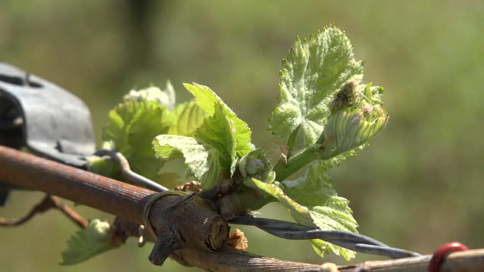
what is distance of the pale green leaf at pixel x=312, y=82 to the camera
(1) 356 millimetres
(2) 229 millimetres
2
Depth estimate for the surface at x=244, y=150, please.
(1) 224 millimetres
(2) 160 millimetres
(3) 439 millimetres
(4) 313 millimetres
1
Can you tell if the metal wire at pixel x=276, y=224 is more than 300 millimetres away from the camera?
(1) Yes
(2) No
2
